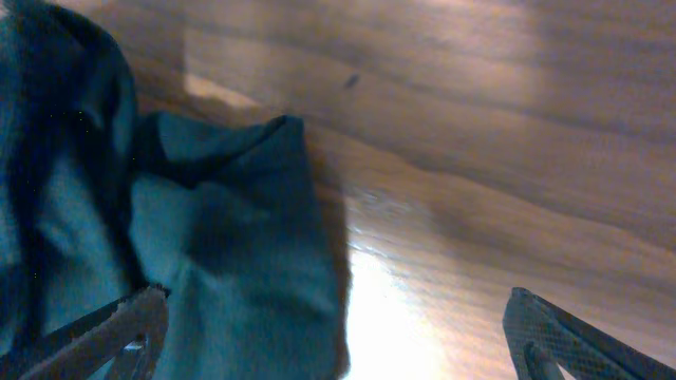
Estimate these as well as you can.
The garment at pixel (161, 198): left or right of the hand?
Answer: For alignment with the garment, the direction of travel is left.
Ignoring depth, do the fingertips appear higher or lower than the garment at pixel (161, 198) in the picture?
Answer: In the picture, the fingertips appear lower than the garment at pixel (161, 198).
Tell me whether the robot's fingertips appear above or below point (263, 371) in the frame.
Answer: In the frame, the robot's fingertips are above point (263, 371).
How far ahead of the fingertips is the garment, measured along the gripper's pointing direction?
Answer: Along the gripper's pointing direction, the garment lies ahead of the fingertips by 1.8 inches.
